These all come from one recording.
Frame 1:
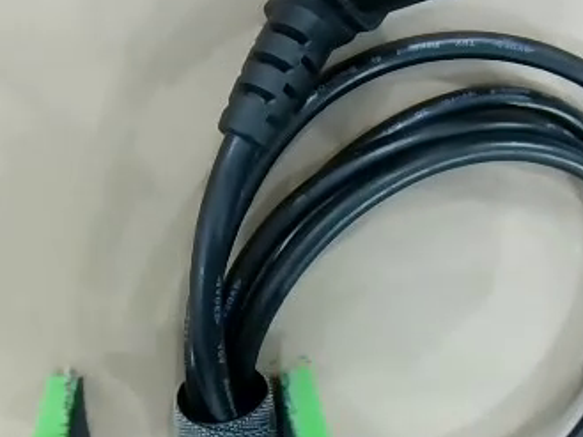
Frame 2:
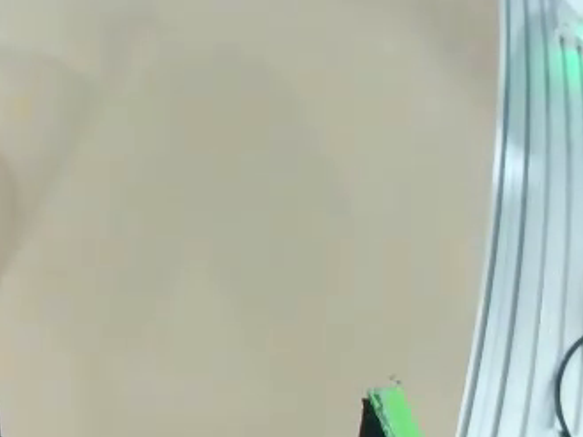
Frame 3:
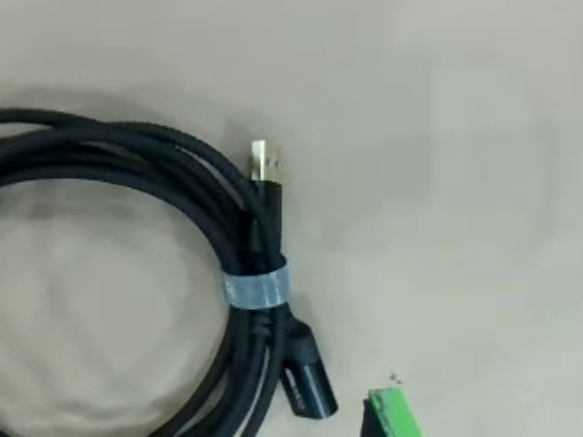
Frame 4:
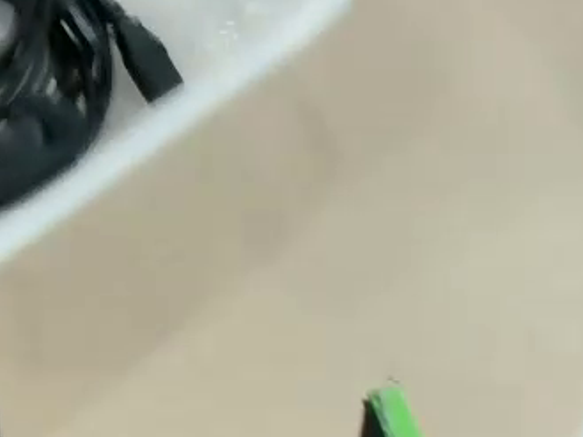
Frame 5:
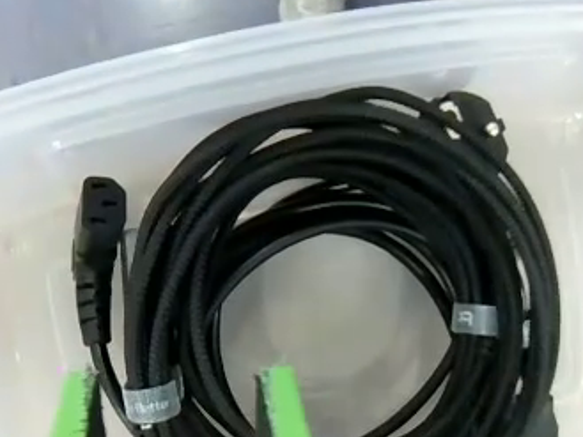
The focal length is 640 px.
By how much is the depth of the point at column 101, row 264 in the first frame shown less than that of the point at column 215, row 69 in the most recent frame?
0.024 meters
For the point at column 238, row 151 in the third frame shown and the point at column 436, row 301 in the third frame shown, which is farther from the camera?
the point at column 436, row 301 in the third frame shown
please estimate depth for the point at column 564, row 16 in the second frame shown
approximately 0.880 meters
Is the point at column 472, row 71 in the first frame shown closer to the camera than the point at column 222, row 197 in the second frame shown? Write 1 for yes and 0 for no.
1
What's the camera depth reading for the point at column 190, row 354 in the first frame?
approximately 0.127 meters
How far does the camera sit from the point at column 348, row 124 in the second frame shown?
approximately 0.469 meters
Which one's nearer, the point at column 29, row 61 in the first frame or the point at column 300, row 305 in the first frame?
the point at column 29, row 61 in the first frame
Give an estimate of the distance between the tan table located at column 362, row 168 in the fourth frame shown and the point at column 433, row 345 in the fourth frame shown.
approximately 0.127 meters
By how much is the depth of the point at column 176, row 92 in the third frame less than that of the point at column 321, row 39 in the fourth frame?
0.228 meters
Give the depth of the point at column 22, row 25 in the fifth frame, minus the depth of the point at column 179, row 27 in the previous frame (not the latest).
0.713 meters
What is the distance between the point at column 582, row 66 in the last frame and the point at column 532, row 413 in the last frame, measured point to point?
approximately 0.141 meters
